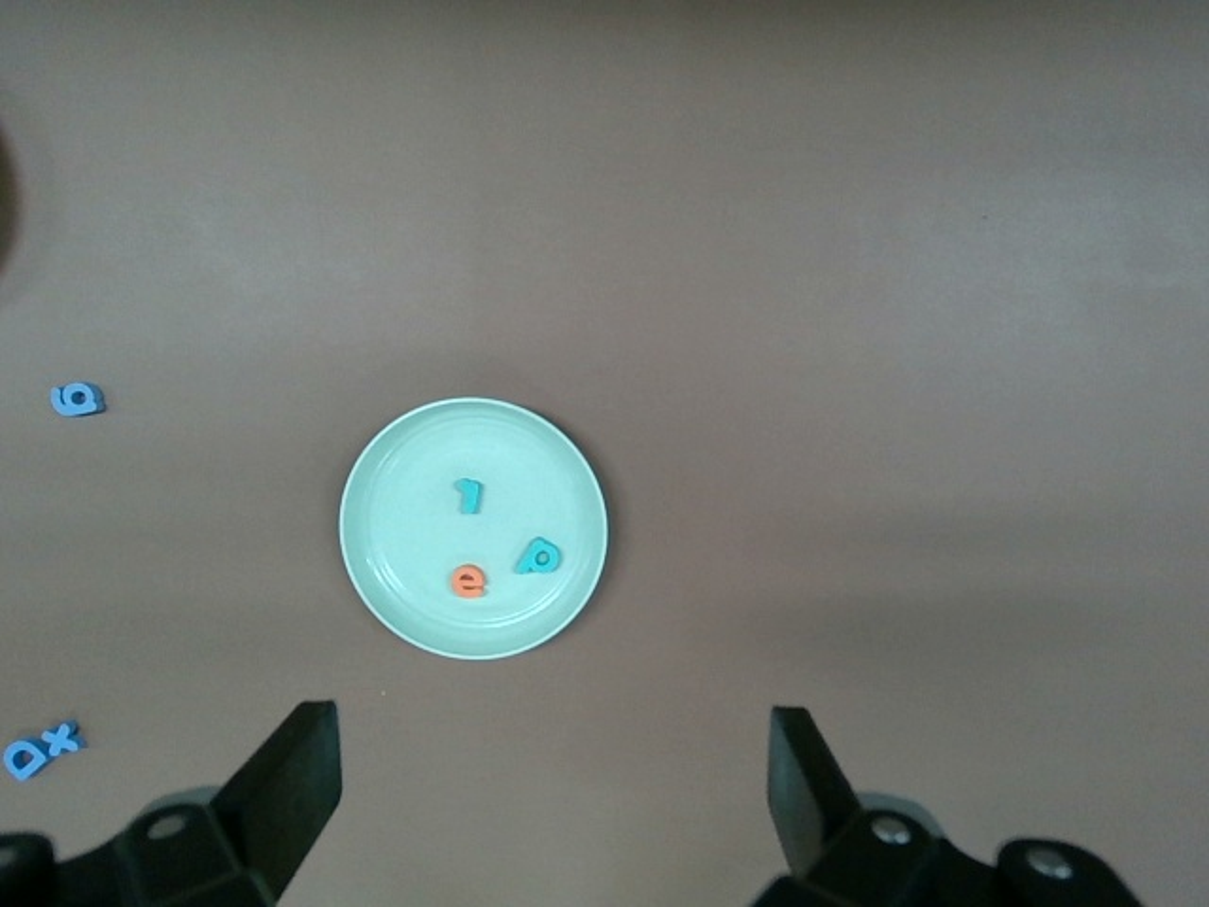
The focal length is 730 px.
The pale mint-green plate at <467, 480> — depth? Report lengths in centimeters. 55.4 cm
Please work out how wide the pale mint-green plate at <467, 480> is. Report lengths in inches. 7.8 in
